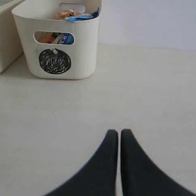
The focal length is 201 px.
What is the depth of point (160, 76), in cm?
52.2
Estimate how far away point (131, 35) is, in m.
0.642
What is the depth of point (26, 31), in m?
0.397
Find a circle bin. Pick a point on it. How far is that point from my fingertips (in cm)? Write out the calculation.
Where the fingertips would meet: pixel (121, 142), depth ≈ 12.0 cm
Circle bin: pixel (55, 62), depth ≈ 43.8 cm
Ahead = object depth − fingertip depth = 43.8 − 12.0 = 31.8 cm
Right of the fingertips ≈ -14.5 cm
Down from the fingertips ≈ -9.2 cm
Total distance = √(ahead² + right² + down²) = √(31.8² + (-14.5)² + (-9.2)²) = 36.1 cm
